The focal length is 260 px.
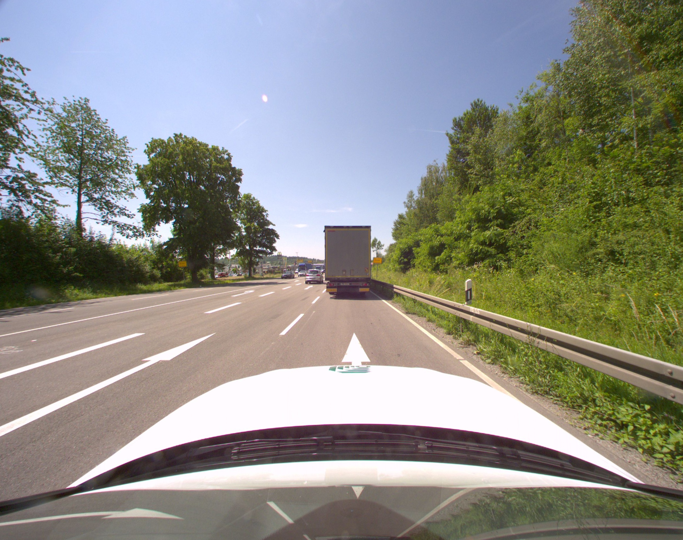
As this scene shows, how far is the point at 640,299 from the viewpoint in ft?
17.6

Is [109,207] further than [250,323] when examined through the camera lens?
Yes

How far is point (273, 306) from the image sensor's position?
1106 centimetres

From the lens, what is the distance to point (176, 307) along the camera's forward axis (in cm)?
1094

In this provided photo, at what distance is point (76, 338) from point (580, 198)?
1598 centimetres

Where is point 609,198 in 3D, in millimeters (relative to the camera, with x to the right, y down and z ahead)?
(9211, -2397, 8945)

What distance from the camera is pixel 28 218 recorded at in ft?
51.3

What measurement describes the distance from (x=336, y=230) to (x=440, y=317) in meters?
8.08

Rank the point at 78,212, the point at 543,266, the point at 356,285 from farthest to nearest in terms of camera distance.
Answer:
1. the point at 78,212
2. the point at 356,285
3. the point at 543,266

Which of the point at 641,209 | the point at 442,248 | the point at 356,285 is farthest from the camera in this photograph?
the point at 442,248

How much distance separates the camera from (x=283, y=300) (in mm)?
13483

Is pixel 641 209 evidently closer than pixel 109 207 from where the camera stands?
Yes

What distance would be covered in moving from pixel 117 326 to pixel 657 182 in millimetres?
19130

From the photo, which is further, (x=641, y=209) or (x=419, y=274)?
(x=419, y=274)

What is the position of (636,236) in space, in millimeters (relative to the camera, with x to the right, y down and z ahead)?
(7571, -825, 6663)

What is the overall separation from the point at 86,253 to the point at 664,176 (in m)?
34.5

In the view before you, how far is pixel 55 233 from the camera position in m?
19.7

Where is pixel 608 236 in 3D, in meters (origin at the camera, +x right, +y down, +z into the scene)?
(8.27, -0.98, 8.06)

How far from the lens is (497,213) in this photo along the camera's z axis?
13.0m

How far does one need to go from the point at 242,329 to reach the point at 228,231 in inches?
1214

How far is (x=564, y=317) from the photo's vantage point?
20.3 ft

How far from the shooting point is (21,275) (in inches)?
644

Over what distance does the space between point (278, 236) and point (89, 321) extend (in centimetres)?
5016
